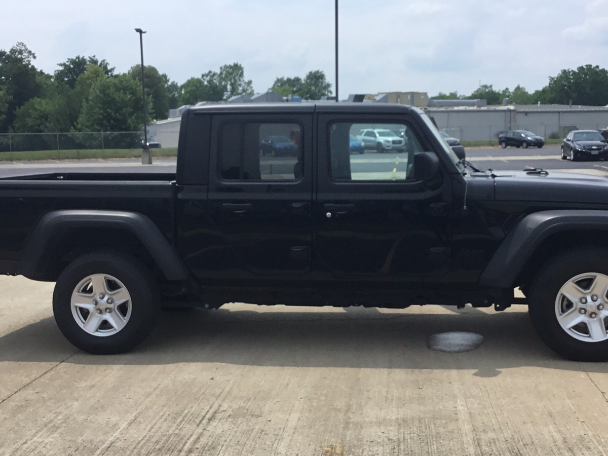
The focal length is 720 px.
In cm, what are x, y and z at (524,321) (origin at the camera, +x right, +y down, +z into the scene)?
(203, 86, 661)

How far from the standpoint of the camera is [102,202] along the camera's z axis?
18.6 feet

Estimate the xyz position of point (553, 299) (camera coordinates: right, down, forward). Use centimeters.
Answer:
(182, 52, 523)

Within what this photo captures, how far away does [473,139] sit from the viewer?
3090 inches

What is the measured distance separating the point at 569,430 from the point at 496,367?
3.82 ft

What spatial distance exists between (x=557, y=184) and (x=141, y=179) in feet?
12.8

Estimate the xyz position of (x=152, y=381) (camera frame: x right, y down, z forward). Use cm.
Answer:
(-107, 108, 511)

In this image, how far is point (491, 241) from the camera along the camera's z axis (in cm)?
535

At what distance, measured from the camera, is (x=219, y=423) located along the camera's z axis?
171 inches

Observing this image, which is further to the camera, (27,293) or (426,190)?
(27,293)

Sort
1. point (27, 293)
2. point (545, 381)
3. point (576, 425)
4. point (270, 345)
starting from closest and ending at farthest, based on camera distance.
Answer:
point (576, 425) < point (545, 381) < point (270, 345) < point (27, 293)

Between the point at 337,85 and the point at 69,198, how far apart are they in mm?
25526

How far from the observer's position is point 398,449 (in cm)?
392

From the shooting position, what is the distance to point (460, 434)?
409 centimetres

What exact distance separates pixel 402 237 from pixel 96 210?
2.38 m

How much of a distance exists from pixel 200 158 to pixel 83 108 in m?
73.7

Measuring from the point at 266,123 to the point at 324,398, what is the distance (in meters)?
2.15

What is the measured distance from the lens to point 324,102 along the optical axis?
5.70m

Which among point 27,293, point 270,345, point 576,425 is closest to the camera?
point 576,425

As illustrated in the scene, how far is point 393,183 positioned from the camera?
214 inches

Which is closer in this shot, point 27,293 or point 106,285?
point 106,285

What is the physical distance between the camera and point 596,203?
5270 millimetres
